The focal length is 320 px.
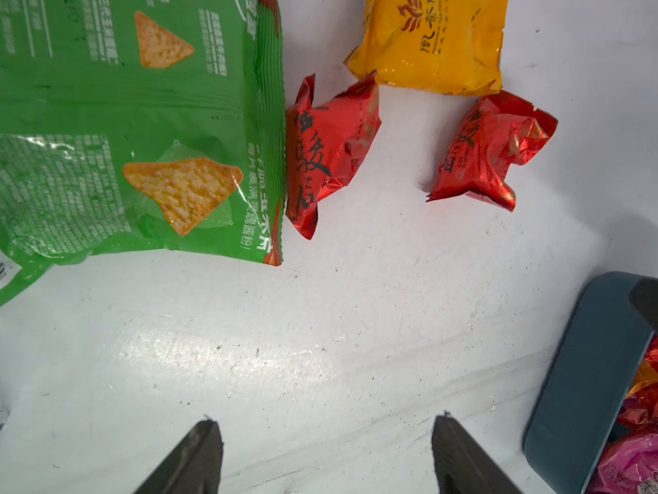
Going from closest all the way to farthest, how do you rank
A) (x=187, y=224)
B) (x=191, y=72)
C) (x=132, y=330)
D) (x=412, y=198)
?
(x=191, y=72) < (x=187, y=224) < (x=132, y=330) < (x=412, y=198)

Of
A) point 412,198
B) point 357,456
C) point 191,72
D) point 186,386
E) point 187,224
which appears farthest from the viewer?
point 357,456

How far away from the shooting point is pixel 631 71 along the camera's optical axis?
29.9 cm

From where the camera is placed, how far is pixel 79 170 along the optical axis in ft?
0.35

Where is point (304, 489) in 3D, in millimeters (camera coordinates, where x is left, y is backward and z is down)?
(19, -245, 176)

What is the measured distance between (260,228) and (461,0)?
14.9 centimetres

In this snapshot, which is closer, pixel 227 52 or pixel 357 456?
pixel 227 52

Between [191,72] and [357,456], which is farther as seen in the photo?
[357,456]

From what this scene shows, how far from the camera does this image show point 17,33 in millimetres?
92

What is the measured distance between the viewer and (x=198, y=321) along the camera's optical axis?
17.9 centimetres

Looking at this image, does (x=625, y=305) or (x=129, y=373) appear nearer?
(x=129, y=373)

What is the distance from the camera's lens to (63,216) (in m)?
0.11

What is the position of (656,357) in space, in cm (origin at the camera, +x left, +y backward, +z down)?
(-30.2, -31.1, 9.6)

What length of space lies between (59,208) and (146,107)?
47 mm

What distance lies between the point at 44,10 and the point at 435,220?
226 mm

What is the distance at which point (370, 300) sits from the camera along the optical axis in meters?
0.23

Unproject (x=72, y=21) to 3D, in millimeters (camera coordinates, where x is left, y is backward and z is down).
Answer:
(83, -98, -68)

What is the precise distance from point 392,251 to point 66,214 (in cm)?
18.4

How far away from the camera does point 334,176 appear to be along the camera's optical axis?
0.15 metres

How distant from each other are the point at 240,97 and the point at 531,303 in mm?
315

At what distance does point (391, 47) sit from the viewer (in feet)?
0.53

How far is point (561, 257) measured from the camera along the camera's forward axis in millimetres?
321

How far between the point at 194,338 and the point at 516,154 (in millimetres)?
212
